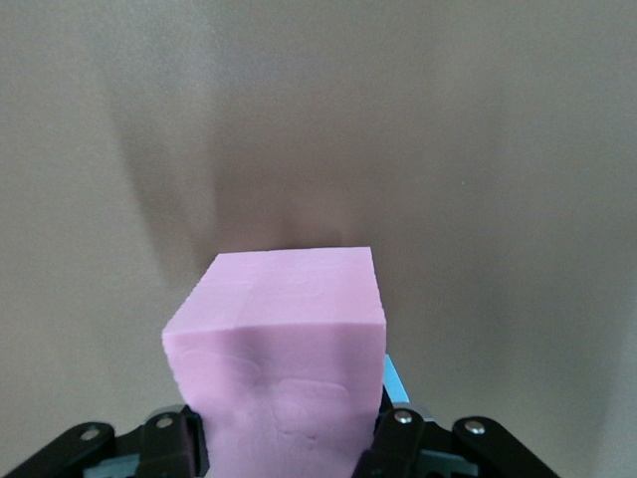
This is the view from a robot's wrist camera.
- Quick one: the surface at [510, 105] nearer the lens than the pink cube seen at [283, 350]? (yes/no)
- No.
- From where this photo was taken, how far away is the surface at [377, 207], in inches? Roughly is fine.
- 6 inches.
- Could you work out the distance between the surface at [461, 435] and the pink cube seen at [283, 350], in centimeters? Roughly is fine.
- 5 centimeters.
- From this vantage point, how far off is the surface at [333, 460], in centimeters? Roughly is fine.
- 12 centimeters.
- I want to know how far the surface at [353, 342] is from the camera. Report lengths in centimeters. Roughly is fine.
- 10 centimeters.
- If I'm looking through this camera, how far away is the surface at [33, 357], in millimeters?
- 167 millimeters.
